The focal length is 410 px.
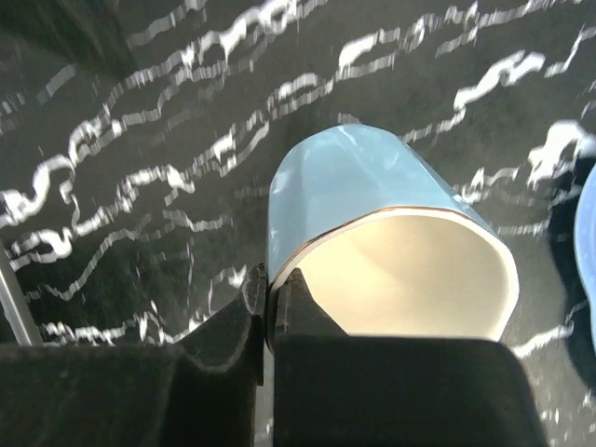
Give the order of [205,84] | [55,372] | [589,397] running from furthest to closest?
[205,84], [589,397], [55,372]

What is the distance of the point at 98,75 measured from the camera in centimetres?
28.1

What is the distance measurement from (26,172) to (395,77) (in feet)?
0.87

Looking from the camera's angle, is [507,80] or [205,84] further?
[205,84]

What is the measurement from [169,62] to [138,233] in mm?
116

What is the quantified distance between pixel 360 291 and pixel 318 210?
50mm

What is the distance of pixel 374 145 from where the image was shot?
153 mm

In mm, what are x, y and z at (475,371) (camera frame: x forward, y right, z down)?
(32, 14, 12)

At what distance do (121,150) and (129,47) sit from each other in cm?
7.1

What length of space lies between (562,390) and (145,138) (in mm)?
295

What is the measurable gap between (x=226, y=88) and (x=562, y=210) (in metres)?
0.21

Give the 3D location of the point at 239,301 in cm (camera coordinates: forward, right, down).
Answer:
(10.6, -1.5, 2.0)

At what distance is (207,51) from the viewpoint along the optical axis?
0.869 ft

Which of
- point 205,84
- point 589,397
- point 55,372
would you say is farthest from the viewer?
point 205,84

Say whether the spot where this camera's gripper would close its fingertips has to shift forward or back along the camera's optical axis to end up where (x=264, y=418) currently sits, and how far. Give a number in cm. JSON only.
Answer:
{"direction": "back", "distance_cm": 9.3}

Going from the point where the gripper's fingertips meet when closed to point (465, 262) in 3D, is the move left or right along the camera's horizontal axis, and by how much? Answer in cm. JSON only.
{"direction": "right", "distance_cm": 6.5}

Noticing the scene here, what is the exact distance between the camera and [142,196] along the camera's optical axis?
272 mm

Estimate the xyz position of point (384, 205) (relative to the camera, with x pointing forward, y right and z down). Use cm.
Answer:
(11.0, 2.3, -0.5)

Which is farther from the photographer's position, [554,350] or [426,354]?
[554,350]

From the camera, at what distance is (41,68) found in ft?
0.95

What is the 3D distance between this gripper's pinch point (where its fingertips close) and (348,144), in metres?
0.06

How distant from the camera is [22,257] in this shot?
29.0 centimetres

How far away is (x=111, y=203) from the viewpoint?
27.6 centimetres

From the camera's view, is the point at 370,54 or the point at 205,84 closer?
the point at 370,54

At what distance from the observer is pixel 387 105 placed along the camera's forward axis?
0.24 metres

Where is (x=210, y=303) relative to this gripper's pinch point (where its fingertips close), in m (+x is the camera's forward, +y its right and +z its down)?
(0.111, -0.048, 0.032)

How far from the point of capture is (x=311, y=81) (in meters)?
0.25
